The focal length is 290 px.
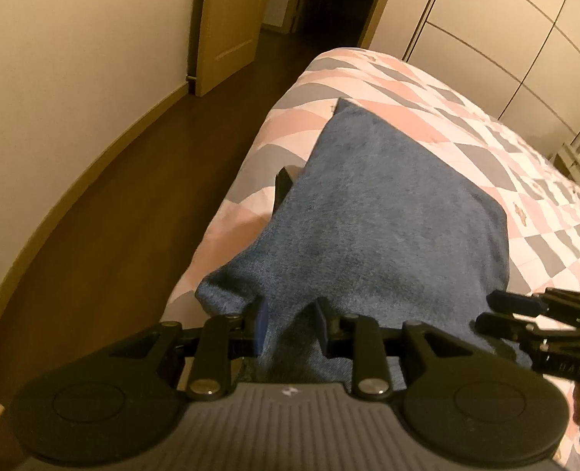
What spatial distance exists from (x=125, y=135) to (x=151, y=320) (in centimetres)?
88.6

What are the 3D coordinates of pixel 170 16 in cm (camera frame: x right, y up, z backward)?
(-58.6, 107.5, -101.4)

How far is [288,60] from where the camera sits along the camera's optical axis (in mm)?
2081

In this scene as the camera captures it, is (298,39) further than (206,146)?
Yes

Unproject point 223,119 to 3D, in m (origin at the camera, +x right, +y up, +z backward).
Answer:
(-0.351, 0.616, -1.415)

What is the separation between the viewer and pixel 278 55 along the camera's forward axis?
210.5cm

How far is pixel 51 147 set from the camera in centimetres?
74.0

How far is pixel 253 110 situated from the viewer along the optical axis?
1519 mm

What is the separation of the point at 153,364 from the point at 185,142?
1.359 metres

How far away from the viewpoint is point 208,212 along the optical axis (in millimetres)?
1059

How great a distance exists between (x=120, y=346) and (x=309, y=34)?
3.469m

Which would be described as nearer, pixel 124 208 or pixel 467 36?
pixel 124 208

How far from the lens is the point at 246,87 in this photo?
5.463 ft

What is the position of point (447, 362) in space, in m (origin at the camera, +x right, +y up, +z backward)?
(0.041, -0.033, -0.062)

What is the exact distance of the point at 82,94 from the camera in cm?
79.0

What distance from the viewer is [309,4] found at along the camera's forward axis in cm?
241.8

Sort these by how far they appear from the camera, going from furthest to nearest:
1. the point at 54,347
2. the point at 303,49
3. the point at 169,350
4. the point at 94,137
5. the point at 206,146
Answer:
the point at 303,49 > the point at 206,146 > the point at 94,137 > the point at 54,347 > the point at 169,350

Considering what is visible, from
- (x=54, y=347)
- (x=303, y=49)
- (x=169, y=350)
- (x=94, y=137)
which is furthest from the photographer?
(x=303, y=49)

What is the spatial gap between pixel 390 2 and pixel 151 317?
219.3 centimetres

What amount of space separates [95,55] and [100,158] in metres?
0.453

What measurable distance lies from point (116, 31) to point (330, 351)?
4.287 ft

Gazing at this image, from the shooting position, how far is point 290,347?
0.132m

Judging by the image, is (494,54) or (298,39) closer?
(494,54)
